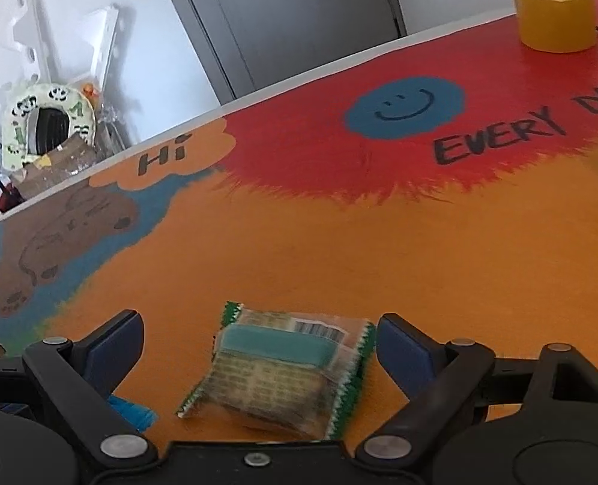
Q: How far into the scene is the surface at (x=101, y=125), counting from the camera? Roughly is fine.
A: The surface at (x=101, y=125) sits about 59 inches away.
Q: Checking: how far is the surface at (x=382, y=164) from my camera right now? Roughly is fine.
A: I'd say 11 inches.
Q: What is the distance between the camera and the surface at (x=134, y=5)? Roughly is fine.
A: That's 57 inches.
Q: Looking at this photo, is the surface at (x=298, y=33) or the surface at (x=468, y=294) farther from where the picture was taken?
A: The more distant is the surface at (x=298, y=33).
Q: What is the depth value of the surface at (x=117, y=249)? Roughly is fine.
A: It's roughly 12 inches from the lens.
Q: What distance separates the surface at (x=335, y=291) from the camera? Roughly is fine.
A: Somewhere near 9 inches.
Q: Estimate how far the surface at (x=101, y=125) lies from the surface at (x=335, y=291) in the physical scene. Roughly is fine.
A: 61 inches or so.
